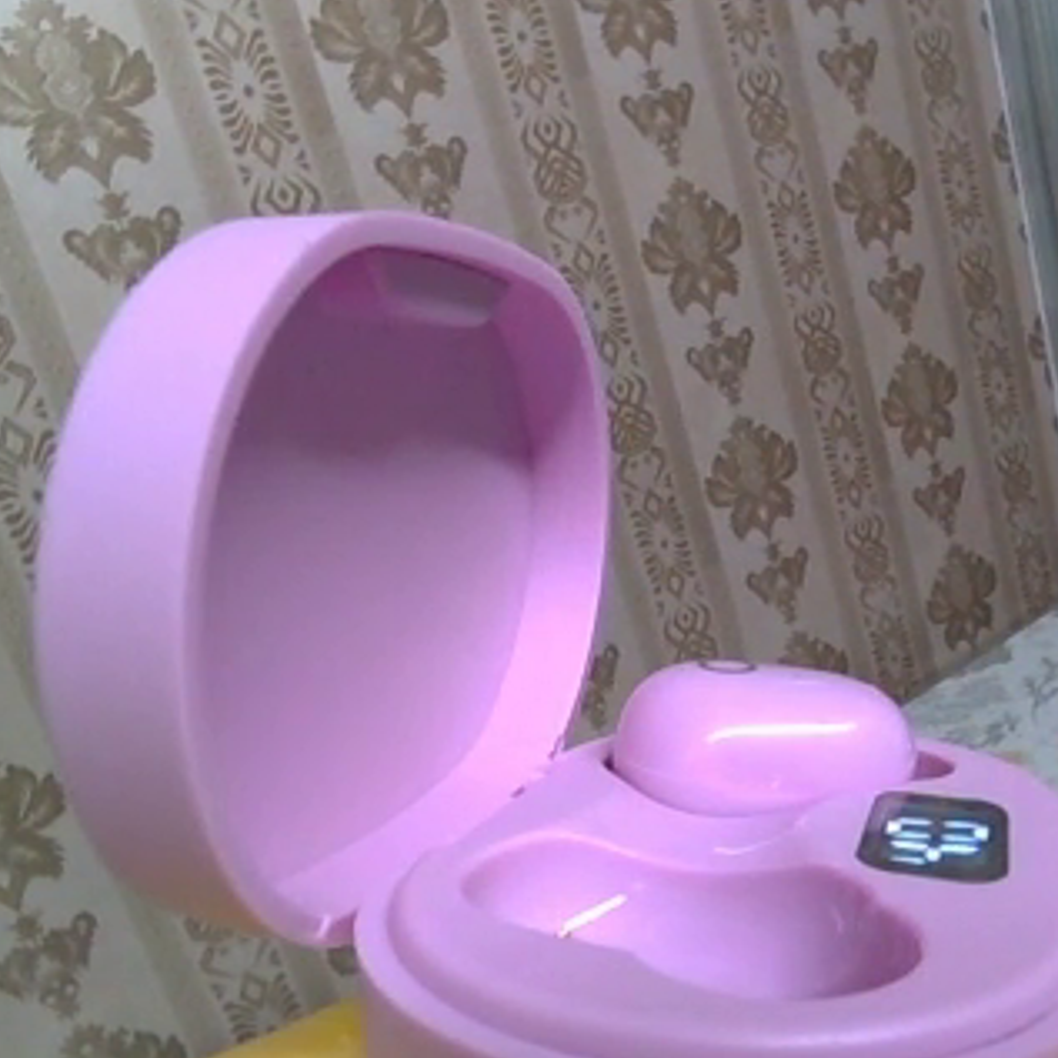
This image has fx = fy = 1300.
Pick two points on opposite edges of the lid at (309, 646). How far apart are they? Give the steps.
True size ≈ 3.8 cm
Edges: (274, 931), (364, 216)
Apparent size = sqrt((364 - 274)^2 + (931 - 216)^2) = 721 px
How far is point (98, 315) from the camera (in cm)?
54.1
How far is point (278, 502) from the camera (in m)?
0.079
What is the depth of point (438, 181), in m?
0.624
